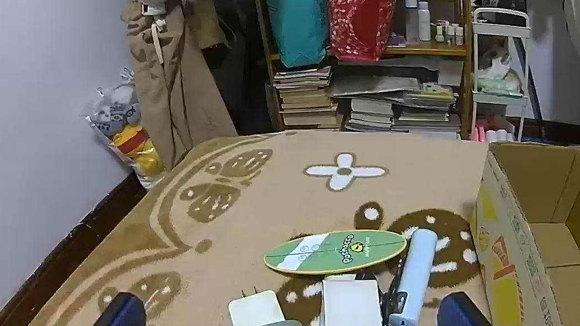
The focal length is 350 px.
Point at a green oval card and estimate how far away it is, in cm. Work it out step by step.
Location: (335, 253)
Edge pixels: (265, 262), (407, 243)
Apparent size = √((407 - 265)² + (262 - 243)²) = 143 px
True size ≈ 14.8 cm
Depth = focal length × true size / apparent size = 350 × 14.8 / 143 = 36.2 cm
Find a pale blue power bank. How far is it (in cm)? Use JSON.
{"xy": [414, 278], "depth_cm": 30.5}
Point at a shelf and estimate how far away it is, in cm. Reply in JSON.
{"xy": [430, 51], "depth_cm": 99.7}
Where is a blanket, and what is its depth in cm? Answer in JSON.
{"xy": [241, 177], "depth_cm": 54.7}
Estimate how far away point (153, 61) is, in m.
1.035
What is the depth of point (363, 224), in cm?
39.7
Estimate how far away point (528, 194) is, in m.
0.315
